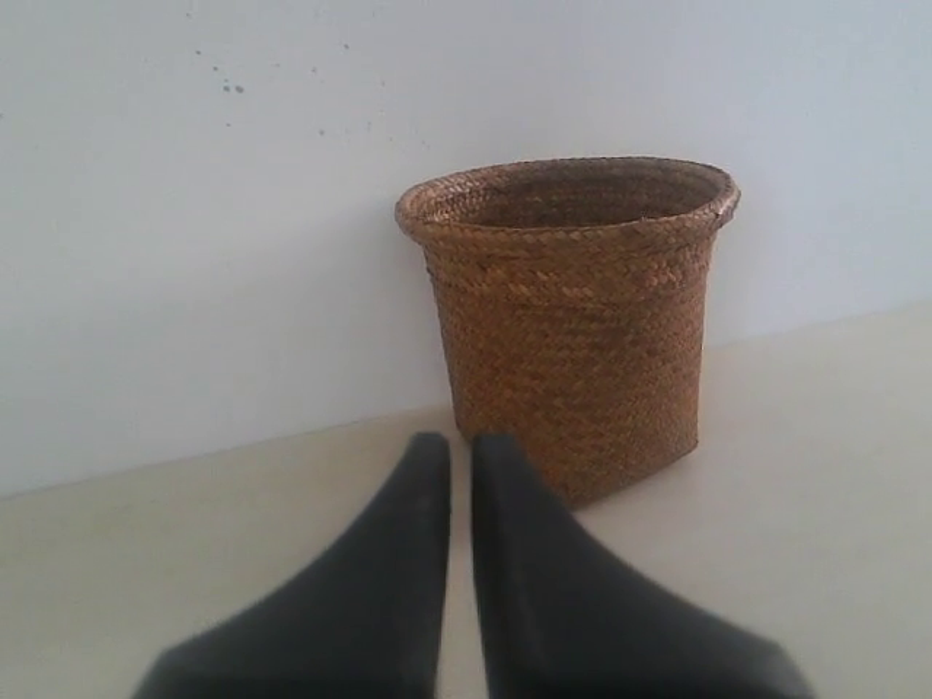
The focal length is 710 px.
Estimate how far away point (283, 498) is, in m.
0.584
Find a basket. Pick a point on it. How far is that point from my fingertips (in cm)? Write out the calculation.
Where the fingertips would meet: at (473, 508), depth: about 12.0 cm
Basket: at (568, 265), depth: about 43.6 cm
Forward = object depth - fingertip depth = 43.6 - 12.0 = 31.6 cm
Right of the fingertips: about 6.3 cm
Down from the fingertips: about -6.3 cm
Total distance = sqrt(forward^2 + right^2 + down^2) = sqrt(31.6^2 + 6.3^2 + (-6.3)^2) = 32.8 cm
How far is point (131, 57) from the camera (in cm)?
50.8
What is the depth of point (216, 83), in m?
0.529
